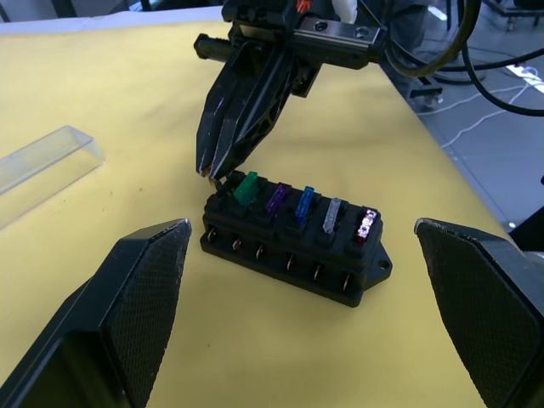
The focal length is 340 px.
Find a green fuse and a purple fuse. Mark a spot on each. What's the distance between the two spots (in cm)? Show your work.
Green fuse: pixel (246, 191), depth ≈ 17.1 cm
Purple fuse: pixel (278, 197), depth ≈ 17.0 cm
Difference in the image plane ≈ 1.6 cm
Depth difference = 17.1 - 17.0 = 0.1 cm
Straight-line distance = √(difference in the image plane² + depth difference²) = √(1.6² + 0.1²) = 1.6 cm
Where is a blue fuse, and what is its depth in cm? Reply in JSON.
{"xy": [301, 214], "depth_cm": 16.1}
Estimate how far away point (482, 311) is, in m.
0.071
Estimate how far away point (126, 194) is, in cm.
22.9
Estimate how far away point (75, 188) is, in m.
0.235
